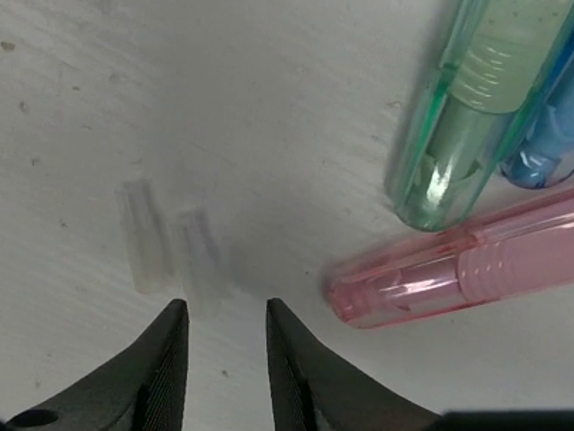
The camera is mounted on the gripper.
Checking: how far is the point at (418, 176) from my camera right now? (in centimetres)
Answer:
Around 15.1 cm.
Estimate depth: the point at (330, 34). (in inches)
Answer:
I'd say 5.6 in.
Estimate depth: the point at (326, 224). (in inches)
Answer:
Estimated at 6.5 in.
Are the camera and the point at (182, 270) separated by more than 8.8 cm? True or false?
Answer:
True
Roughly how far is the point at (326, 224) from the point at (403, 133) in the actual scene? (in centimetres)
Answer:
About 3.4 cm, straight-line.
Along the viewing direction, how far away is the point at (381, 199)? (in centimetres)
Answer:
16.3 cm from the camera.
